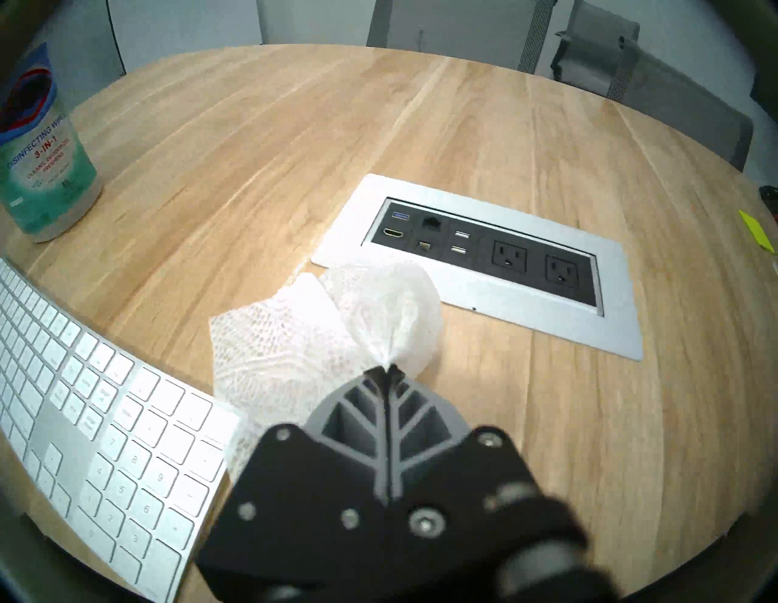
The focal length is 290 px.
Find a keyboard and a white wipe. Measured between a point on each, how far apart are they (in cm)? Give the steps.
Keyboard: pixel (122, 444), depth ≈ 12.8 cm
White wipe: pixel (287, 348), depth ≈ 15.7 cm
Gap across the image ≈ 10.1 cm
Depth gap = 15.7 - 12.8 = 2.9 cm
Straight-line distance = √(gap across the image² + depth gap²) = √(10.1² + 2.9²) = 10.5 cm
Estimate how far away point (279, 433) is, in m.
0.072
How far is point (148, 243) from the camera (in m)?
0.219
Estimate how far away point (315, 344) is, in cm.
14.9
